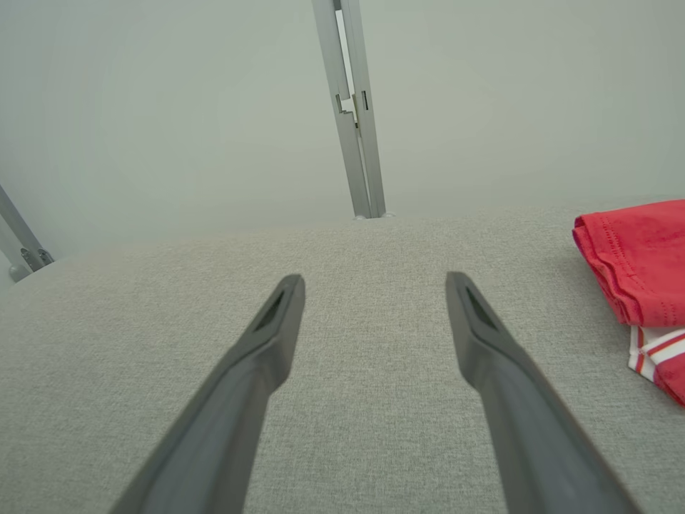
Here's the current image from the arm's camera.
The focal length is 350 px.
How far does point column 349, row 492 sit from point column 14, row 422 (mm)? 295 millimetres.
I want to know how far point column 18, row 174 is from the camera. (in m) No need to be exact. 0.96 metres.
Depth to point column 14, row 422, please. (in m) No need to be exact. 0.29 metres.
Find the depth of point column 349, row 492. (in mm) 200 millimetres.
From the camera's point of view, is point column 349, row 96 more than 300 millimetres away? Yes.
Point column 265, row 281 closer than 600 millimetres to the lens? Yes.
